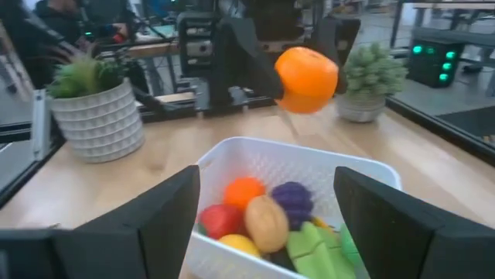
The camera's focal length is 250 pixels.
How far does the arm still need to advance before the fingertips are even with the tupperware at (233, 158), in mm? 196 mm
My fingers vs the tupperware at (233, 158): how far apart, left to right, in mm? 28 mm to the left
